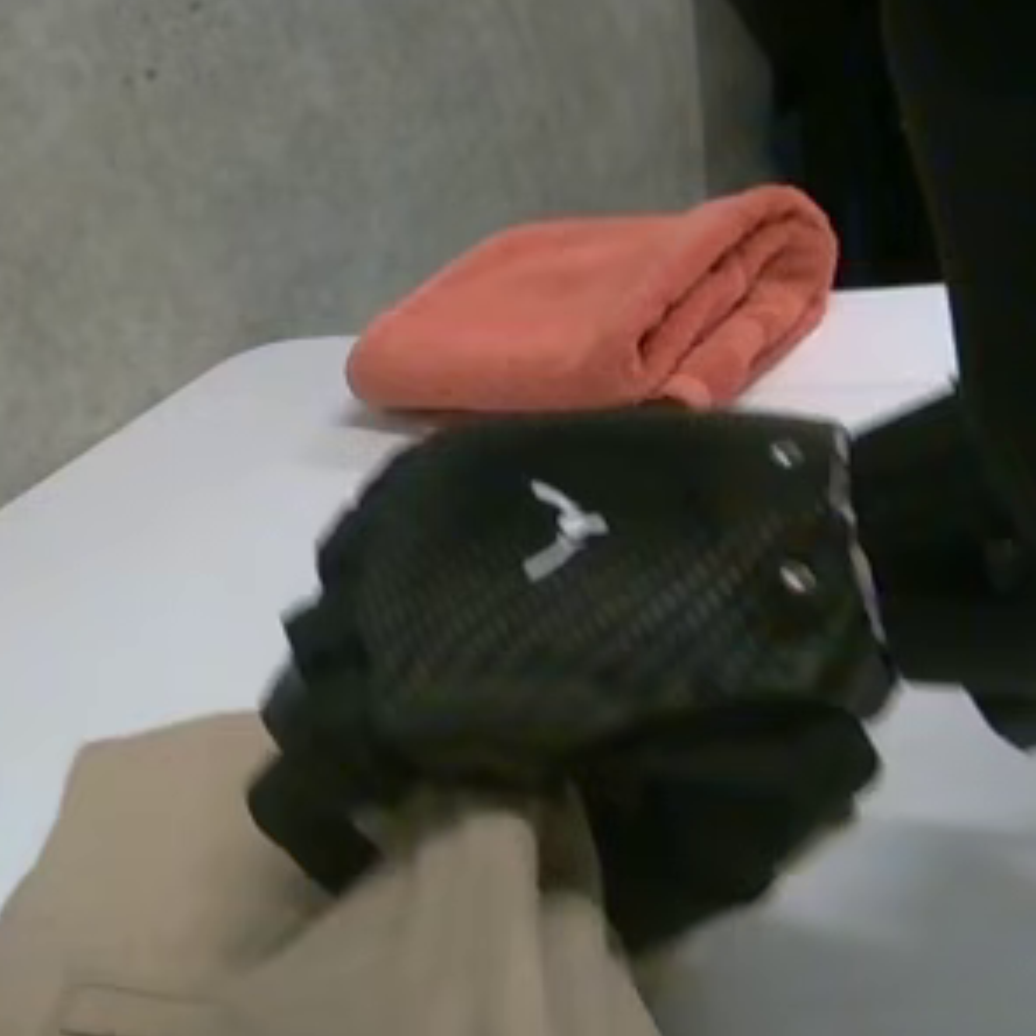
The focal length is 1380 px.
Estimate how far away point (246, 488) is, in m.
0.740
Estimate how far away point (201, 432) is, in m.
0.859
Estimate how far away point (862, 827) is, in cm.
37.5
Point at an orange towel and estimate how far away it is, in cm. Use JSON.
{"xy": [600, 309], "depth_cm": 64.5}
